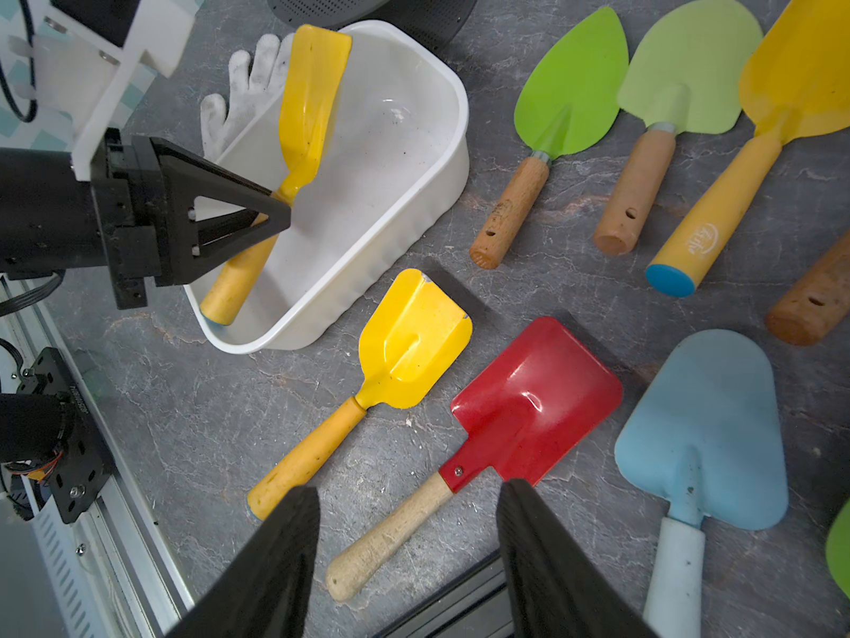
Operator: Estimate how far the red shovel seen at (529, 403) sits to the left or right of the gripper tips.
Options: 0.078m to the left | 0.078m to the right
Robot: 0.078m to the right
Operator: How far in front of the end effector tip, along its axis, is the red shovel seen at (529, 403)?
Options: 0.203m | 0.120m
Robot: 0.120m
